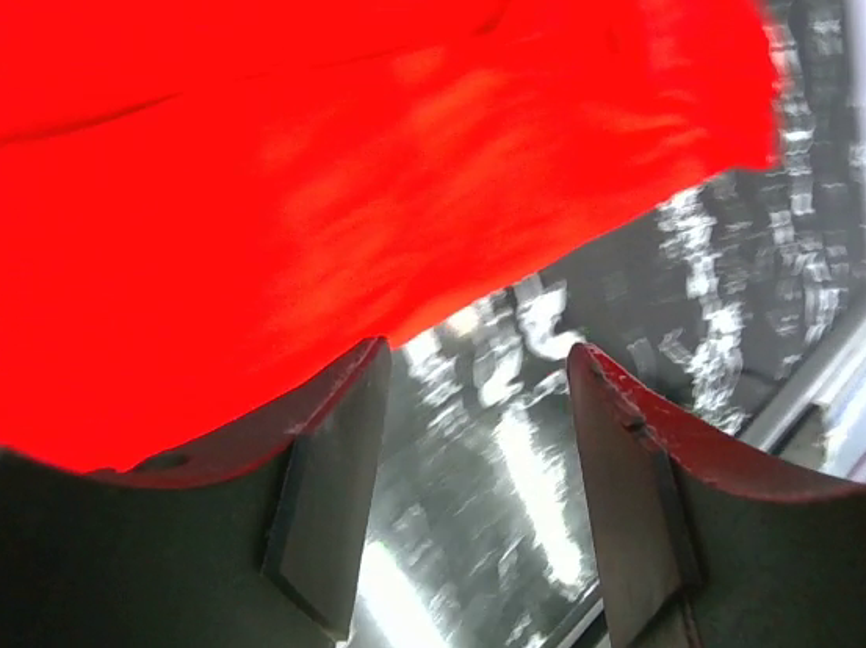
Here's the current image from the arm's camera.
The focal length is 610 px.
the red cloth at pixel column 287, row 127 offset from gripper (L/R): 7 centimetres to the left
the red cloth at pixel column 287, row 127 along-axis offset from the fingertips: 11 centimetres
